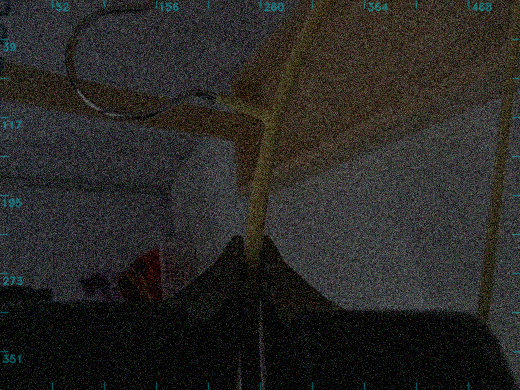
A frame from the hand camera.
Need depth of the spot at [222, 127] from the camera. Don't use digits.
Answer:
Fifty-four centimetres.
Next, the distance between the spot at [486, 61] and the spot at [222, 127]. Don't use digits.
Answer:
Thirty-eight centimetres.
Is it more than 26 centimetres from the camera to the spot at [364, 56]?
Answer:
Yes.
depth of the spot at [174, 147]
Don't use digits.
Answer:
Ninety-two centimetres.
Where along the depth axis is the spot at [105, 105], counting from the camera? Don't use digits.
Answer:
Forty-four centimetres.
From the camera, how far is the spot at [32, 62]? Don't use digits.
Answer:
Fifty-nine centimetres.
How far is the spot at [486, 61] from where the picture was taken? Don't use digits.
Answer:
Twenty-four centimetres.
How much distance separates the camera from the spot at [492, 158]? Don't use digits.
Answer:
Twenty-eight centimetres.
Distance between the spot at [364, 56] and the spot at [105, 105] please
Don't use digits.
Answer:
Thirty-five centimetres.
